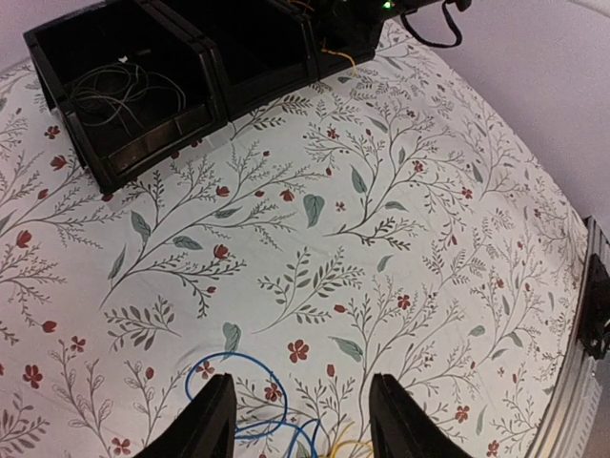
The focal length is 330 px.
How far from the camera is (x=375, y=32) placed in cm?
29.9

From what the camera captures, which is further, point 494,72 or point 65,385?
point 494,72

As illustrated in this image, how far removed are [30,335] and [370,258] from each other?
0.924 ft

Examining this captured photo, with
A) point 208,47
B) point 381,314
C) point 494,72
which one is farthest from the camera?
point 494,72

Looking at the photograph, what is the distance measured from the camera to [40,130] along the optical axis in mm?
231

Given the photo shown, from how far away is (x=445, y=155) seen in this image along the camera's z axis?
38.0cm

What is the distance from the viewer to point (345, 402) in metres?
0.217

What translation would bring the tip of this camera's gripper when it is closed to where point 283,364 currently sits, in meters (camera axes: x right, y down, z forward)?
(-0.013, 0.048, 0.124)

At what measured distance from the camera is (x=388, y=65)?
0.437 meters

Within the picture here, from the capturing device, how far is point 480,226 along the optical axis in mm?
344

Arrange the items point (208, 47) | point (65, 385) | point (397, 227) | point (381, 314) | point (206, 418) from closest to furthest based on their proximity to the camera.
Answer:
point (206, 418), point (65, 385), point (208, 47), point (381, 314), point (397, 227)

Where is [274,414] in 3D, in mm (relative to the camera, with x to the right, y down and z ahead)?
(-19, 132, 200)

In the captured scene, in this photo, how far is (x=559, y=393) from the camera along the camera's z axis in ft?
0.912

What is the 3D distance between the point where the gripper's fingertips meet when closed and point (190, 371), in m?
0.137

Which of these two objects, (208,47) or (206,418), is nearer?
(206,418)

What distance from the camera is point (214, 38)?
0.341 m

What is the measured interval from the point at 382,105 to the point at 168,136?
269 mm

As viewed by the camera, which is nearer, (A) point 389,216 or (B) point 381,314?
(B) point 381,314

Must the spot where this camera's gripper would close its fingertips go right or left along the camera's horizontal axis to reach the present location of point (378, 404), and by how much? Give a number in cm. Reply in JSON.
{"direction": "right", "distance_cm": 2.3}

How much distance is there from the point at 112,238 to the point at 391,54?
46.6cm

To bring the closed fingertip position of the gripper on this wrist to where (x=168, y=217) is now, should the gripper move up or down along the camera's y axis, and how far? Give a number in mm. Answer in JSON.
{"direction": "up", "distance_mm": 58}

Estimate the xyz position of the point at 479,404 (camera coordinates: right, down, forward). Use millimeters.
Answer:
(170, 171, 246)

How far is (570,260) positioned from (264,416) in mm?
497

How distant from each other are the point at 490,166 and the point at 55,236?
0.512 metres

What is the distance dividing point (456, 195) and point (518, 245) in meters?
0.115

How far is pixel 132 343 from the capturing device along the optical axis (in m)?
0.192

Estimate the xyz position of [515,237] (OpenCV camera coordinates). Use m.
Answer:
(0.277, 0.016, 0.361)
